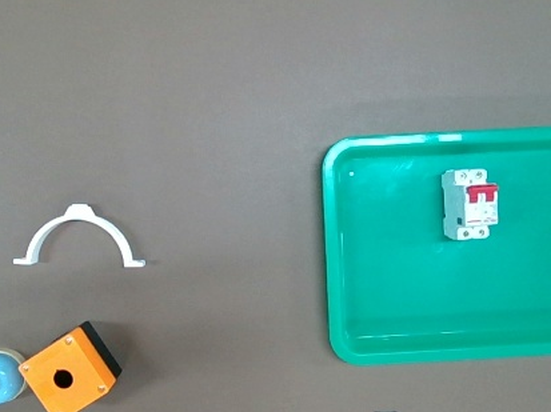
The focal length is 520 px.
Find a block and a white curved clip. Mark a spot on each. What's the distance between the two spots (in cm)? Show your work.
Block: pixel (75, 372), depth ≈ 56.4 cm
White curved clip: pixel (79, 212), depth ≈ 59.8 cm
Offset across the image ≈ 17.7 cm
Depth offset = 59.8 - 56.4 = 3.4 cm
Straight-line distance = √(offset across the image² + depth offset²) = √(17.7² + 3.4²) = 18.0 cm
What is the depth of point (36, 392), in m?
0.57
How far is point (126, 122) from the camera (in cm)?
60.3
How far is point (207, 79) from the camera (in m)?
0.60
